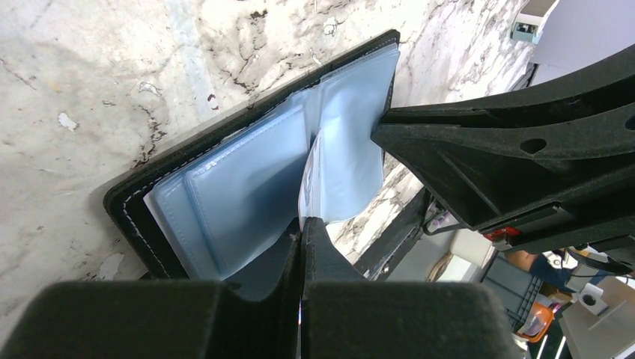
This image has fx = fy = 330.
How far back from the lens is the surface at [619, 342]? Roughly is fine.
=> 60 centimeters.
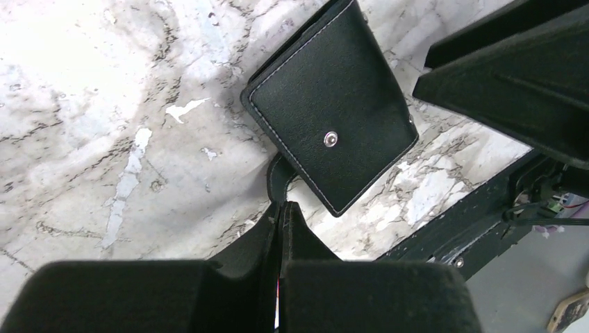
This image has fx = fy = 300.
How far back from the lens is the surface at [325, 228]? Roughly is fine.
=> 21 centimeters.
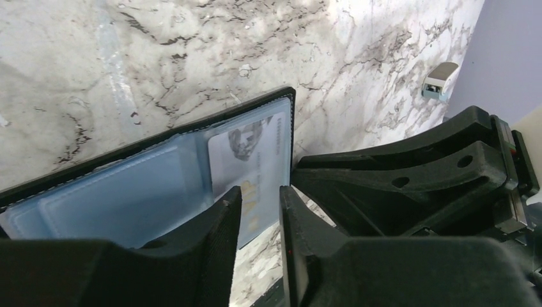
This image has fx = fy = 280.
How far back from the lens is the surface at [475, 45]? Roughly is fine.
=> 52 centimeters.
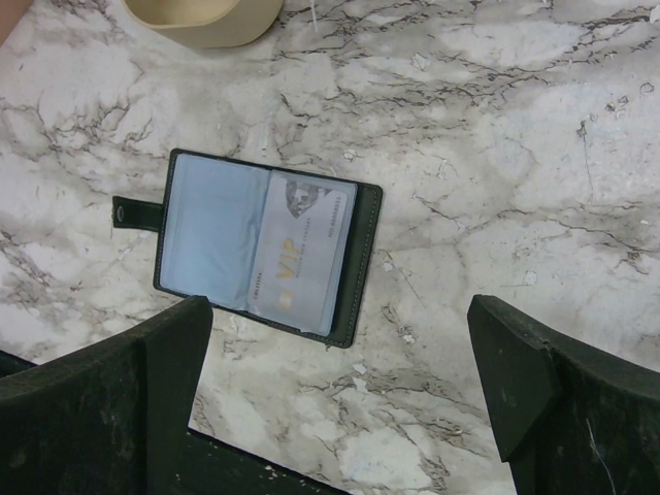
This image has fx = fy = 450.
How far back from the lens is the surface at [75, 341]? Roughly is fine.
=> 38 centimeters.
